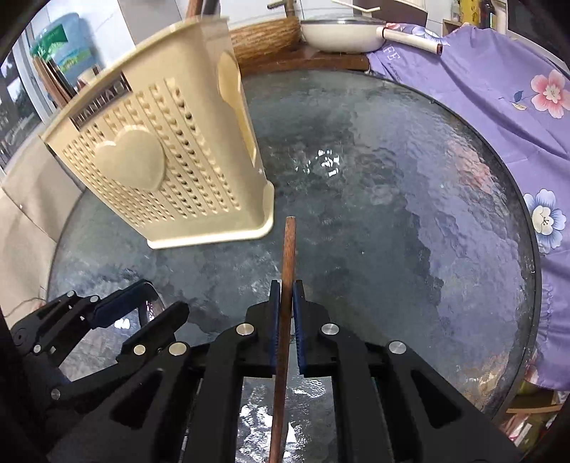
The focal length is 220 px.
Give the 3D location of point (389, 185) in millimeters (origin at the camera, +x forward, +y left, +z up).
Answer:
(184, -97, 41)

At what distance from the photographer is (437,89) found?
388 mm

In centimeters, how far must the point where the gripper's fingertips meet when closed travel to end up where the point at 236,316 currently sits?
4.6

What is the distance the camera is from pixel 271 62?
525 millimetres

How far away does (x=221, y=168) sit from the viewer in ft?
0.388

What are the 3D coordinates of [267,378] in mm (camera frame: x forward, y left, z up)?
(117, 11, -96)

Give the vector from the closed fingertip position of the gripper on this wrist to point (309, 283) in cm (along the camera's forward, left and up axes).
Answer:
(2.0, -1.6, -0.1)

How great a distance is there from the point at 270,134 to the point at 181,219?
17.0 cm

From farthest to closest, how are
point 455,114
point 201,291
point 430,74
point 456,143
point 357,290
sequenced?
point 430,74, point 455,114, point 456,143, point 201,291, point 357,290

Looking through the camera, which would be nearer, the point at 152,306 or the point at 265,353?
the point at 265,353

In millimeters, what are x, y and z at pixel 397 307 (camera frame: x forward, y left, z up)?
(127, -75, -52)

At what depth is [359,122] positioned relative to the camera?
25.1 centimetres

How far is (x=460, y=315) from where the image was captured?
0.110m

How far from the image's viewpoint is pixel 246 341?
73 mm

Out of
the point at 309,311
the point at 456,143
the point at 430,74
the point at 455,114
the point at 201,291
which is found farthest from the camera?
the point at 430,74

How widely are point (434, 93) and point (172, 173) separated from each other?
63.7 cm

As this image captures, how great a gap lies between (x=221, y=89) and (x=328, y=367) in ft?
0.413

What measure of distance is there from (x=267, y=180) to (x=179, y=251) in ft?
0.345

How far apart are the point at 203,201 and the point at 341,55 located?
664 millimetres

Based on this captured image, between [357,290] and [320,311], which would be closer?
[320,311]

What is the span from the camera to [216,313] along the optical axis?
5.83 inches

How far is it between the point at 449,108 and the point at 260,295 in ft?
1.328

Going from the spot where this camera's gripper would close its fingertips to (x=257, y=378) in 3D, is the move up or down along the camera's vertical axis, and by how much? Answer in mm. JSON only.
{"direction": "down", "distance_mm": 60}

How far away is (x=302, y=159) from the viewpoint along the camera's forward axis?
0.737 ft

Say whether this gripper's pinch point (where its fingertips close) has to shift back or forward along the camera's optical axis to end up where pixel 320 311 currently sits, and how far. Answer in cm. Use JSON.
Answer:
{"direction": "back", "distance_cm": 3.5}

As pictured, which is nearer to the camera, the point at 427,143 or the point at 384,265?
the point at 384,265

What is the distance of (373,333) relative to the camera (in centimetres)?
12.1
